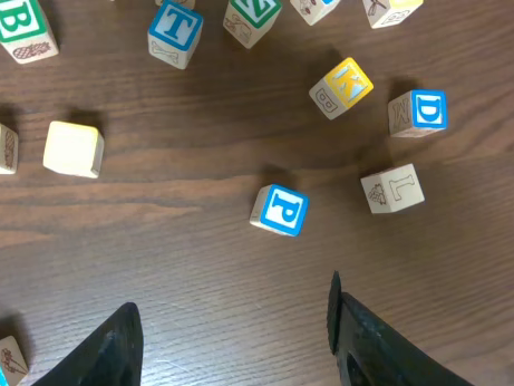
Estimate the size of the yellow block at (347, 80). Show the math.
Real span ~ 2.8 cm
Opposite edges: (337, 67), (360, 97)
Span in pixels = sqrt((360 - 337)**2 + (97 - 67)**2) = 38 px
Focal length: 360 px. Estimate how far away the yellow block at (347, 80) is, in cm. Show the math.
Depth = focal length * real span / span in pixels = 360 * 2.8 / 38 = 26.5 cm
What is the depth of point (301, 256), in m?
0.28
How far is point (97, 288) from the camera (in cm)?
25.6
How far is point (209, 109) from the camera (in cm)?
28.0
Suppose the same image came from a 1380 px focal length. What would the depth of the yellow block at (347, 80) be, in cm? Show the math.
Depth = focal length * real span / span in pixels = 1380 * 2.8 / 38 = 101.7 cm
